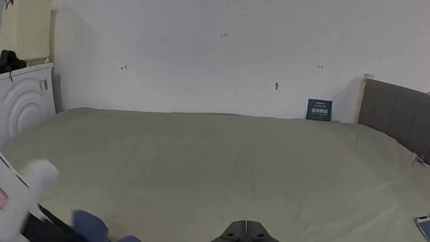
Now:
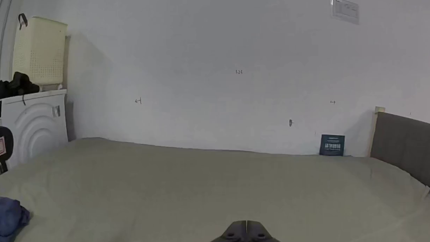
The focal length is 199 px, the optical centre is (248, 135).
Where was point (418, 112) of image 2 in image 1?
[409, 84]
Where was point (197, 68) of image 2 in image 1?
[182, 32]
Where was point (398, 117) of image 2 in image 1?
[386, 85]
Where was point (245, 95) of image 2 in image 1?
[231, 58]
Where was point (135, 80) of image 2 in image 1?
[120, 47]
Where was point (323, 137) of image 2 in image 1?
[310, 101]
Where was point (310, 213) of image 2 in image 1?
[291, 171]
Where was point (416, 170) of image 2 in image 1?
[403, 137]
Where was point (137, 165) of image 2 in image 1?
[121, 129]
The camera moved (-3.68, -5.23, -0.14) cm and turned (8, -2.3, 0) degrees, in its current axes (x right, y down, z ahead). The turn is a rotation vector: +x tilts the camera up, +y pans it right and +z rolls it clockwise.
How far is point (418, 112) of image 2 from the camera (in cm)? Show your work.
In image 1: (409, 84)
Lens distortion: too large to triangulate
Estimated depth ≈ 120.5 cm
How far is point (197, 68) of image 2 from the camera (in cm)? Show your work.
In image 1: (182, 32)
Lens distortion: too large to triangulate
Estimated depth ≈ 111.4 cm
